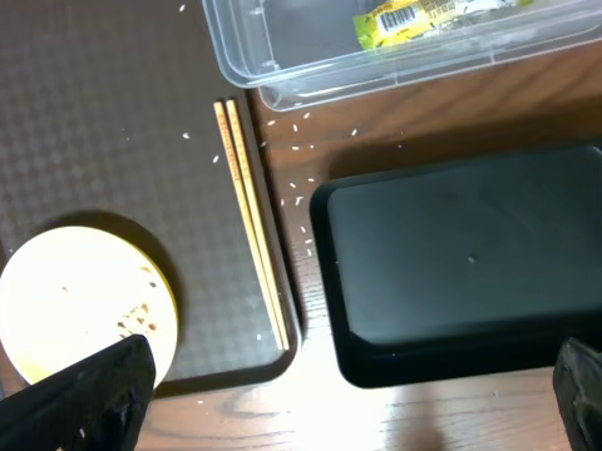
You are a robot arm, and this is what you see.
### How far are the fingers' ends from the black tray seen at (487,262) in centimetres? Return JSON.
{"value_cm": 30.2}

